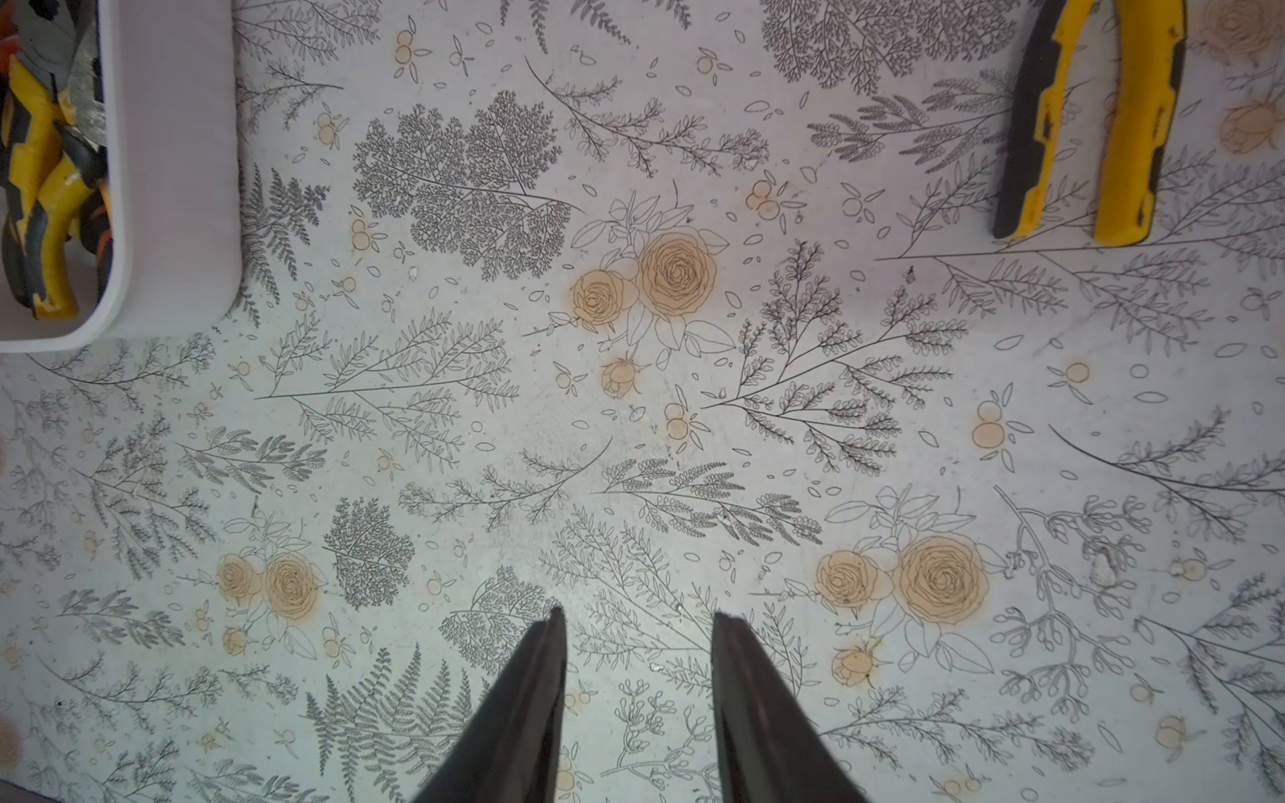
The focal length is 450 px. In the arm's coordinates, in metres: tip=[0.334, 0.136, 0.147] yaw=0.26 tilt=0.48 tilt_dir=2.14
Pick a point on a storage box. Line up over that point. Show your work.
Storage box: at (175, 208)
Going straight down, the gripper lands at: (676, 497)
Gap right in the image: about -0.259 m
Gap up in the image: about 0.136 m
Image right, in the arm's axes = (cos(yaw), sin(yaw)) = (cos(0.26), sin(0.26)) = (0.966, 0.257)
Image up, in the arm's axes = (-sin(yaw), cos(yaw)) = (-0.257, 0.966)
Move = gap right * image right + gap up * image up = -0.259 * (0.966, 0.257) + 0.136 * (-0.257, 0.966) = (-0.285, 0.065) m
New position = tip + move = (0.334, 0.136) + (-0.285, 0.065) = (0.049, 0.201) m
Distance to move = sqrt((-0.285)^2 + 0.065^2) = 0.292 m
Already lined up (within 0.02 m)? 0.292 >= 0.02, so no
